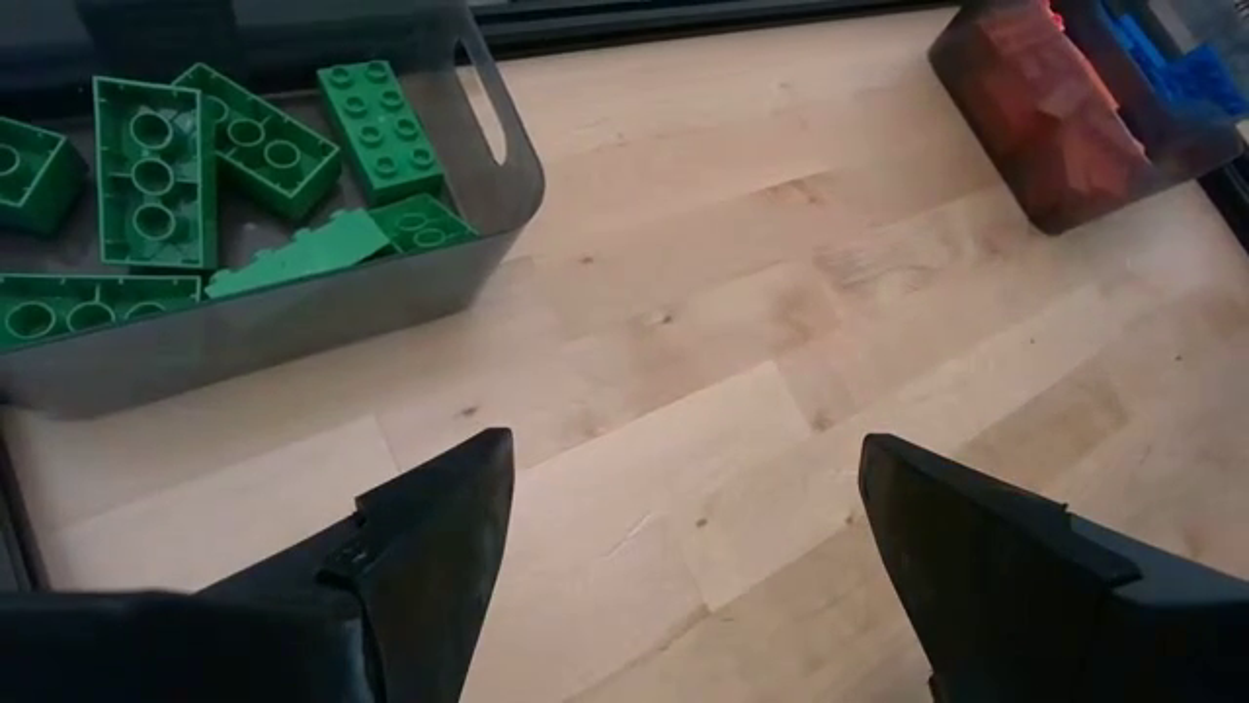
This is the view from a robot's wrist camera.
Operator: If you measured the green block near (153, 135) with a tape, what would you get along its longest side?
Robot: 6.5 cm
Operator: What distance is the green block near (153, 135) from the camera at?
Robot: 23.3 cm
